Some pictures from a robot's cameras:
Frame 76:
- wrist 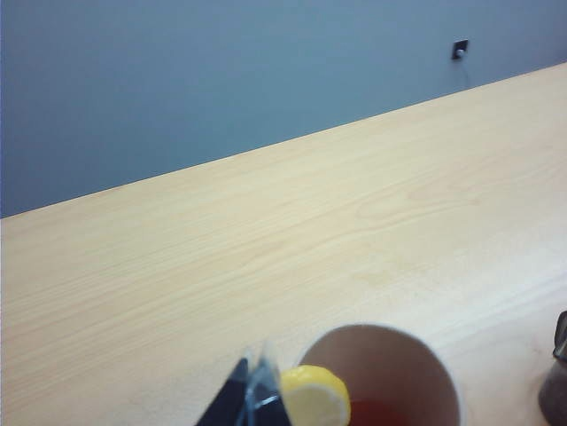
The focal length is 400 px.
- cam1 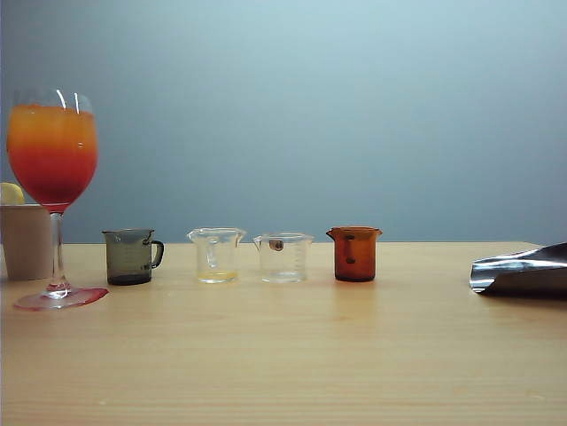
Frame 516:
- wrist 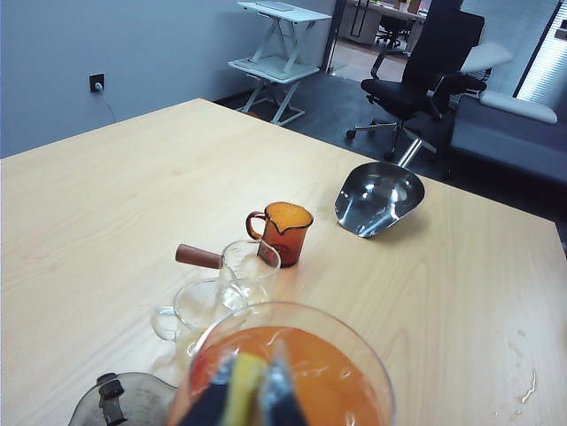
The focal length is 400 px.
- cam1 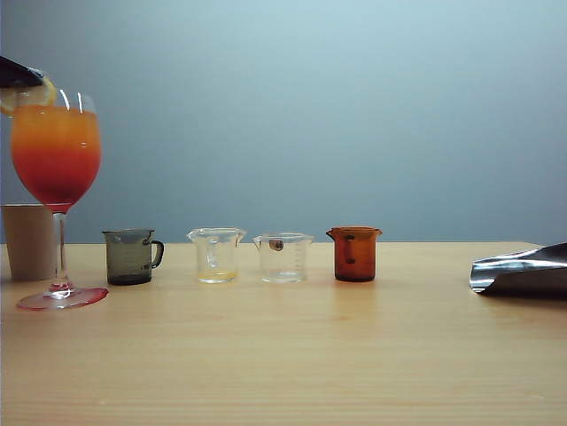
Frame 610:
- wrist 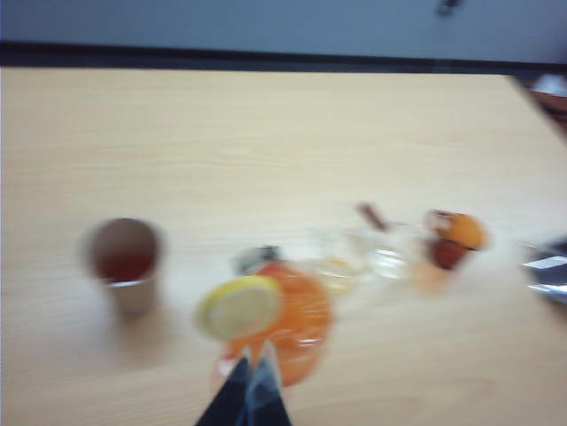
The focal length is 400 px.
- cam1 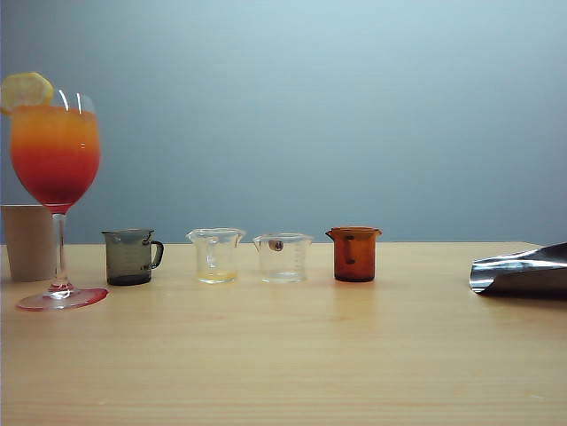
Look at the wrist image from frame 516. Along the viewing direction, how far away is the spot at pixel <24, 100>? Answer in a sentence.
The camera sees the spot at pixel <24, 100> at a depth of 179.4 cm.
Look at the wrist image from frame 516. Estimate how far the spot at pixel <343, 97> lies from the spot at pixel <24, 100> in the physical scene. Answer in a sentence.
The Euclidean distance from the spot at pixel <24, 100> to the spot at pixel <343, 97> measures 316.2 cm.
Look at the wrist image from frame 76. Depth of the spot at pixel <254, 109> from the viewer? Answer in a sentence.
Seen from the camera, the spot at pixel <254, 109> lies at a depth of 136.4 cm.
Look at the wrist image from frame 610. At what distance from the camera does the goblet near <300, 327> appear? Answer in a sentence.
The goblet near <300, 327> is at a depth of 27.0 cm.
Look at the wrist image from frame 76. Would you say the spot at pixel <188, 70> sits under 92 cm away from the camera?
no
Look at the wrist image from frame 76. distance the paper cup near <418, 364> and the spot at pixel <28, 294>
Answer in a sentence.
The distance of the paper cup near <418, 364> from the spot at pixel <28, 294> is about 33.4 cm.
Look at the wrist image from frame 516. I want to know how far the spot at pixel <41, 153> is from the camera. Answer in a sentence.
Seen from the camera, the spot at pixel <41, 153> lies at a depth of 60.4 cm.
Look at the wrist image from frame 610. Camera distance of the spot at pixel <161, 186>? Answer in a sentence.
From the lens, the spot at pixel <161, 186> is about 54.3 cm away.
